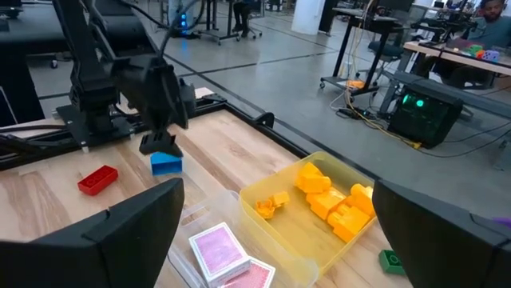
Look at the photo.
To start with the leftmost of the two items in the image, which should the arm pick up, the pink-backed card @ 220,254 or the green brick @ 391,265?
Answer: the pink-backed card
If you packed items into a bag while scanning the picture left to right, would the pink-backed card @ 220,254 go in after the green brick @ 391,265?
Answer: no
